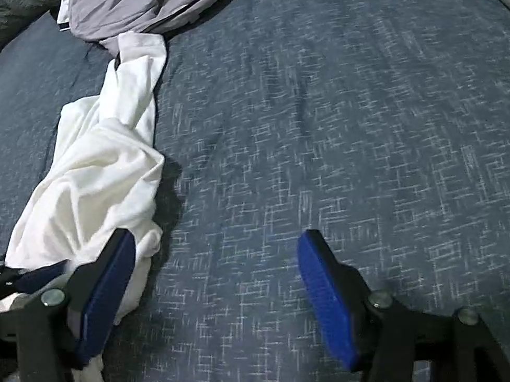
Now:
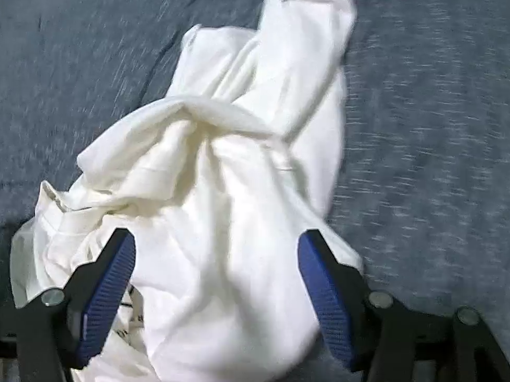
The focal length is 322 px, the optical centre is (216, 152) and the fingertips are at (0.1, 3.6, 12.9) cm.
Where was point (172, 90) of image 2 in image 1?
[55, 152]
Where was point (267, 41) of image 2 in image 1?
[104, 100]
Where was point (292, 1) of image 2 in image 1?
[122, 64]
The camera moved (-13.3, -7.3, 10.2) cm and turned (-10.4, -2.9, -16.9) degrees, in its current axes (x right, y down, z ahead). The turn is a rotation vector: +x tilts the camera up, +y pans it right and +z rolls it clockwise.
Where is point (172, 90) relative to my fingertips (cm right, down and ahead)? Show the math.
In image 1: (55, 152)
Lens distortion: too large to triangulate
Estimated depth ~ 28.5 cm
Right of the camera ~ -3.9 cm
Down from the camera ~ -5.7 cm
Offset = (right, down, depth) - fingertips = (-3.9, -5.7, 28.5) - (0.1, 3.6, 12.9) = (-4.0, -9.3, 15.6) cm
Between the fingers? no
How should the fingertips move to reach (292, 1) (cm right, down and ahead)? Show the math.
In image 1: (122, 64)
Lens distortion: too large to triangulate
Estimated depth ~ 28.7 cm
Right of the camera ~ 7.6 cm
Down from the camera ~ -15.0 cm
Offset = (right, down, depth) - fingertips = (7.6, -15.0, 28.7) - (0.1, 3.6, 12.9) = (7.5, -18.6, 15.8) cm
Between the fingers? no
